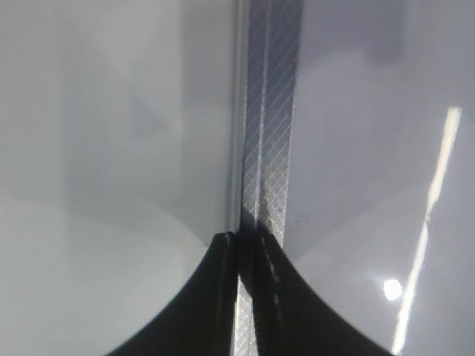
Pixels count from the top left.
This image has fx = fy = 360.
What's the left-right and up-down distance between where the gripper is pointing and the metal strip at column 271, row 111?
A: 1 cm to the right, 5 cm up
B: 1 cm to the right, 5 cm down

A

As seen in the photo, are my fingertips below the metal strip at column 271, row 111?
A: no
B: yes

B

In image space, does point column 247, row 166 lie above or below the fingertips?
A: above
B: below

A

